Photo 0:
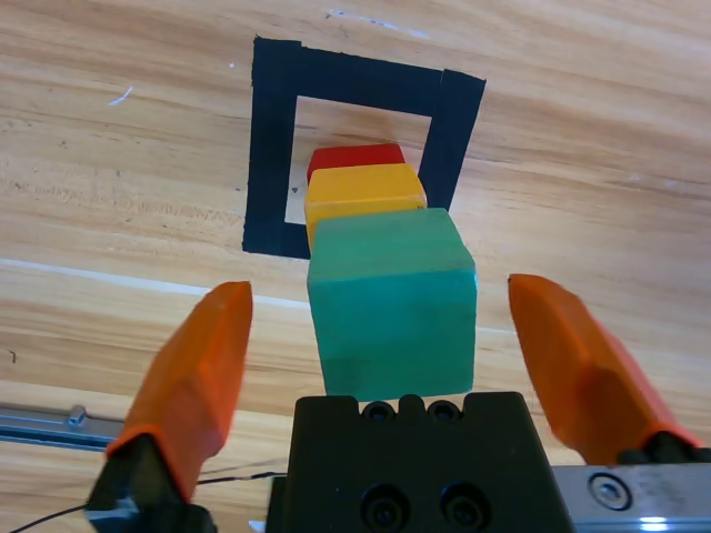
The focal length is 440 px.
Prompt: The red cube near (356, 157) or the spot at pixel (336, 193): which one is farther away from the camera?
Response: red cube near (356, 157)

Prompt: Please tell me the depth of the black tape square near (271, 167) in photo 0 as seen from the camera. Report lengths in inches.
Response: 8.3

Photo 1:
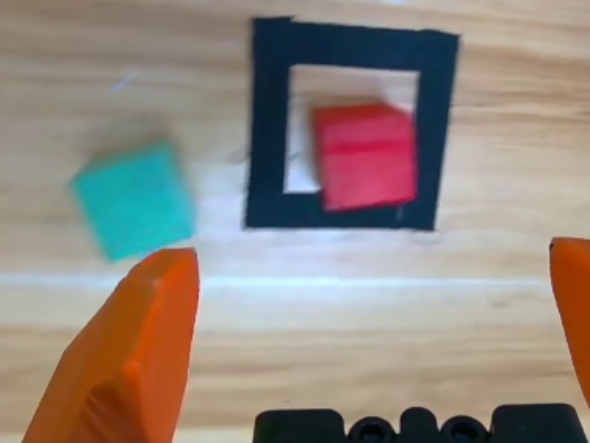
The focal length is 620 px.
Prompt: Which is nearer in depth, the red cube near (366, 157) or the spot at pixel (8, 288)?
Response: red cube near (366, 157)

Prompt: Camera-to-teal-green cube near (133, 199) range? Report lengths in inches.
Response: 10.4

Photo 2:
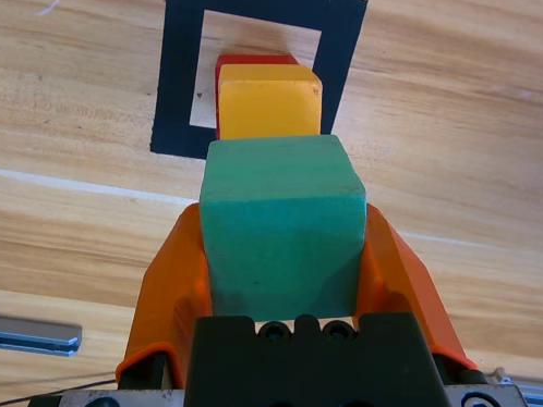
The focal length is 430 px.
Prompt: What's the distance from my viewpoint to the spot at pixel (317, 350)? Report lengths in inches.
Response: 3.0

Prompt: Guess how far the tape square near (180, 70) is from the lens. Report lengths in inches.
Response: 9.0

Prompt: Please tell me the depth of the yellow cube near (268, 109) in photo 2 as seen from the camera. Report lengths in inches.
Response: 6.3

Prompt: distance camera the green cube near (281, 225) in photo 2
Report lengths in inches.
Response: 4.3

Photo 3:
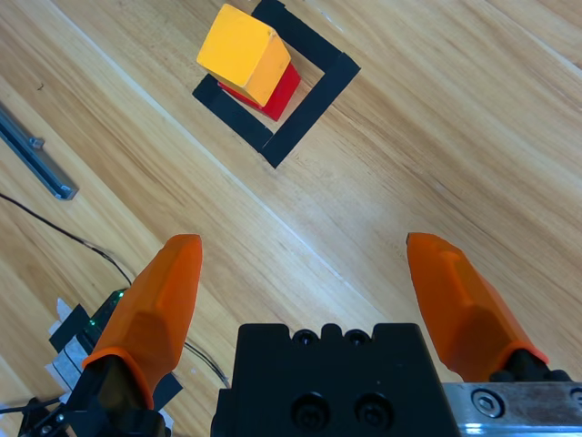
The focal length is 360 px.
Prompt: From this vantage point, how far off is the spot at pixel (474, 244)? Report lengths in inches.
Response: 10.2

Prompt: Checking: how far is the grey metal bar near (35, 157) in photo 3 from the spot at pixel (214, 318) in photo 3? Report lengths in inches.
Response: 9.1

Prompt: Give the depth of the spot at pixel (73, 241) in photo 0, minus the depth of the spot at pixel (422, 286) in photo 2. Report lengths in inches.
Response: 5.1

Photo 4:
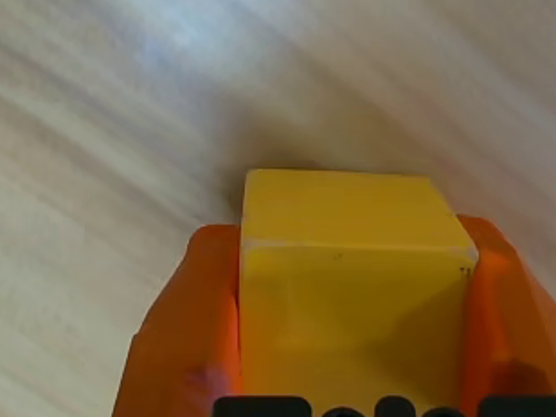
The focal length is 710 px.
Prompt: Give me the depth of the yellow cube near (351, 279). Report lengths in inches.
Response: 4.7

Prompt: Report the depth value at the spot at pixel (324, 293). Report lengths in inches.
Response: 4.8

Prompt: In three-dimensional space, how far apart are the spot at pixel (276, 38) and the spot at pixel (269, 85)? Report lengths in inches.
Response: 0.4

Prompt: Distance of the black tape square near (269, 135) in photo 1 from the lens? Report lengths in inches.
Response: 12.0

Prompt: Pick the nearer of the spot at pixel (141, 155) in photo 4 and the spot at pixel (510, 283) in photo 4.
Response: spot at pixel (510, 283) in photo 4

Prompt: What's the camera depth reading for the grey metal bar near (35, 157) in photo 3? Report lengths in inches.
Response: 13.2

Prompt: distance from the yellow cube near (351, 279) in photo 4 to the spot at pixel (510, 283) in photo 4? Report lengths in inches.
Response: 1.0

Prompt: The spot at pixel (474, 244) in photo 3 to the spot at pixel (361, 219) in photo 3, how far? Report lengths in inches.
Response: 3.3

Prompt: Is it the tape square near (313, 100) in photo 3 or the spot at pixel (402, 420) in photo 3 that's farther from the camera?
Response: tape square near (313, 100) in photo 3

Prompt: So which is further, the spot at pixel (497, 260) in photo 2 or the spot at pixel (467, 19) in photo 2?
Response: spot at pixel (497, 260) in photo 2

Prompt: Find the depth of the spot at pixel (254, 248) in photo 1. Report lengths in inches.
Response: 12.6

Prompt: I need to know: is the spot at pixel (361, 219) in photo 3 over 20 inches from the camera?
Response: nope

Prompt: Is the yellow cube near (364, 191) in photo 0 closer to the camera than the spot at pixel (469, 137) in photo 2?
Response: yep

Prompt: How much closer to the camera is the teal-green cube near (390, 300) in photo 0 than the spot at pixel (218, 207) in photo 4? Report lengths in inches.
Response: 1.9

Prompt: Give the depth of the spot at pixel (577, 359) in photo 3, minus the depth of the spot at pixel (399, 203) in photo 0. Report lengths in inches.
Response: 4.2

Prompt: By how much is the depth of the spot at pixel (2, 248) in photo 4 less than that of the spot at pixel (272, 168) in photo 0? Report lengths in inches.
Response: 1.9

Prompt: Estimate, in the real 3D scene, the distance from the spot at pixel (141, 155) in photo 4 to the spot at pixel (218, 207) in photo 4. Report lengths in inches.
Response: 0.8

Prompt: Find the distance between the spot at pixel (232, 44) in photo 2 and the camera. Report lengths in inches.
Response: 8.9

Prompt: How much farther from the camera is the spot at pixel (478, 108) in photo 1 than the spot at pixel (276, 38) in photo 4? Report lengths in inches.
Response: 6.8

